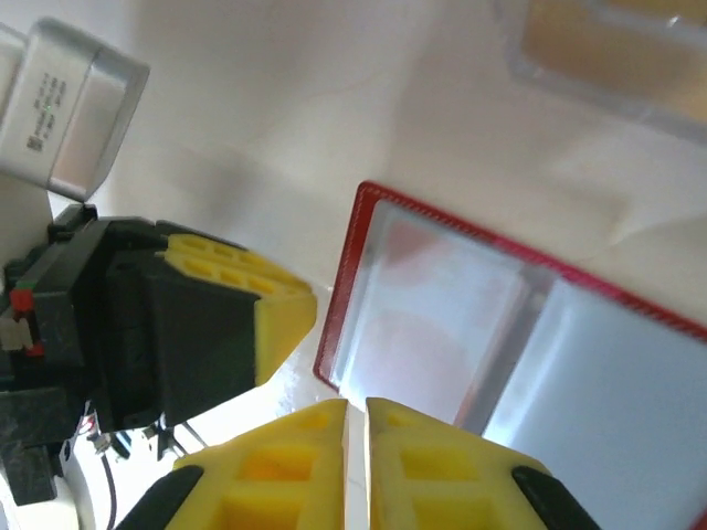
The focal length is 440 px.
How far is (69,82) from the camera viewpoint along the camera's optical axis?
0.113 meters

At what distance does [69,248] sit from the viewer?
0.462ft

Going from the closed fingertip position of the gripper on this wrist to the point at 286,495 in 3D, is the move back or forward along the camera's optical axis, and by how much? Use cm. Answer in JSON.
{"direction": "back", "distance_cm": 3.6}

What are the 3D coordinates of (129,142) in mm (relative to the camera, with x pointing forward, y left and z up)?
(294, 151, 83)

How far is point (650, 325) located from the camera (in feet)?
0.406

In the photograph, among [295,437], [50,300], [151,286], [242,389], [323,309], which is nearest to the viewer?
[295,437]

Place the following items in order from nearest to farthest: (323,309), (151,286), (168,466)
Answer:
(151,286), (323,309), (168,466)

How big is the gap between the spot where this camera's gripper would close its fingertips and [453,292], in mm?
75

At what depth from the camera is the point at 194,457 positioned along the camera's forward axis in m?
0.067

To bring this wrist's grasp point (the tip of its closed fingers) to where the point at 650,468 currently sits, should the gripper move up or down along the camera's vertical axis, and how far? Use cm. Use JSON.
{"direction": "down", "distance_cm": 2.8}

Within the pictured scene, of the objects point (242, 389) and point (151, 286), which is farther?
point (242, 389)

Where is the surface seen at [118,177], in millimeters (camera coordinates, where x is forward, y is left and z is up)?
(313, 169, 64)

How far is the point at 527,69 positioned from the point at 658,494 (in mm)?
135

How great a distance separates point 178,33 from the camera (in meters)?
0.237

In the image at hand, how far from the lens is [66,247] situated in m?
0.142

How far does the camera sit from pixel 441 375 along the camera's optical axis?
0.167 meters

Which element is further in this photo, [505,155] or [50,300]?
[505,155]

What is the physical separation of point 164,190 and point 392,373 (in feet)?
0.637

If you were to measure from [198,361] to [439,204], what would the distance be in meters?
0.102

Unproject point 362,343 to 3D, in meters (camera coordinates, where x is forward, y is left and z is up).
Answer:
(0.191, -0.005, -0.035)

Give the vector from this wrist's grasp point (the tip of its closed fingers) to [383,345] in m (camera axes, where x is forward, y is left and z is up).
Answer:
(0.088, -0.012, 0.000)

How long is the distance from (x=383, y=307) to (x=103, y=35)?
0.268 m

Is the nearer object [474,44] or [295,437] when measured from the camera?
[295,437]

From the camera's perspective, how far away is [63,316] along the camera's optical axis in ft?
0.377

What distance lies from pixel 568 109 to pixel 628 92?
1.5cm

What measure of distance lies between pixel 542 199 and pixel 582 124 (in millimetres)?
25

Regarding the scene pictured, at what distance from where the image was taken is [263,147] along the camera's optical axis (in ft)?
0.702
